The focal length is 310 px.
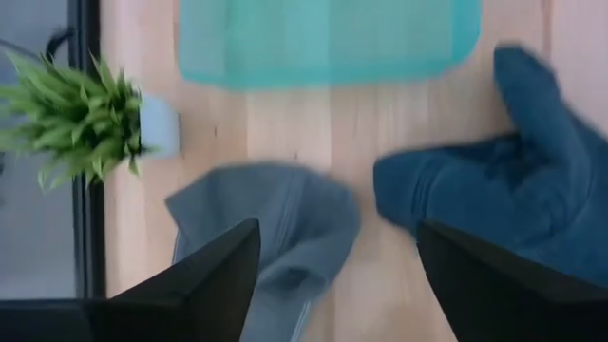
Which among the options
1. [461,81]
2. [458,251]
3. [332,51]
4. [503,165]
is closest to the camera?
[458,251]

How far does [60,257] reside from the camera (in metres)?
0.413

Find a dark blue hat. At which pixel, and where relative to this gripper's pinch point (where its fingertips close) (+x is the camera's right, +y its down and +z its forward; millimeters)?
[494, 190], offset (124, -7, 108)

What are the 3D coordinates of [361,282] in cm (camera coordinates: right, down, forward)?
(5.5, 10.9, 30.7)

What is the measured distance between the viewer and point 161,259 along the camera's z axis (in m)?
0.374

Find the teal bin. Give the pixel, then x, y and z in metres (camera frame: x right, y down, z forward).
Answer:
(327,38), at (0.022, -0.140, 0.317)

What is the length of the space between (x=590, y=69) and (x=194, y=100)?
0.382 meters

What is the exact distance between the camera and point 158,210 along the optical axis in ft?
1.227

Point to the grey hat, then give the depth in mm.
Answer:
(275, 233), 318 mm

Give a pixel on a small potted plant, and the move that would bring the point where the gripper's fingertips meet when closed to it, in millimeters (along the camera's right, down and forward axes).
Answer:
(82,120), offset (-190, -62, 135)

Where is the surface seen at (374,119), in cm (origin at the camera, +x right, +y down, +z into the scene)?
(6.7, -5.4, 30.3)

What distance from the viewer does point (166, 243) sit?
1.217 ft

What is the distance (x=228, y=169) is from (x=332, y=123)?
0.124 metres

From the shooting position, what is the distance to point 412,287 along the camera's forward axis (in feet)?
0.965

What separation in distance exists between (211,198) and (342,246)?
149 mm

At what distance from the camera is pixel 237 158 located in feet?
1.129

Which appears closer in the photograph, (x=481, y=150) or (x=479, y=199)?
(x=479, y=199)

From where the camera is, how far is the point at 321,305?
319 mm

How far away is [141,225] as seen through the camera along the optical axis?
0.382 metres

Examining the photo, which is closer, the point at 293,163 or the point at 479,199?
the point at 479,199

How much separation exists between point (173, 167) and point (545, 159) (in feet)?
1.181
